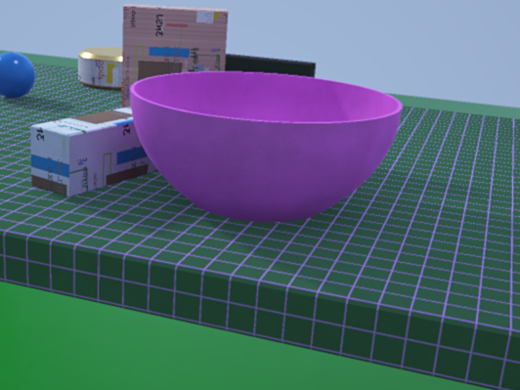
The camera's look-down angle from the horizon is 17°.
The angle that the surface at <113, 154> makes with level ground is 90°.
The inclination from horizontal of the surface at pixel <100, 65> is 90°.
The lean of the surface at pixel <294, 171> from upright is 21°.
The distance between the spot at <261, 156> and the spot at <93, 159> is 12.7 centimetres.
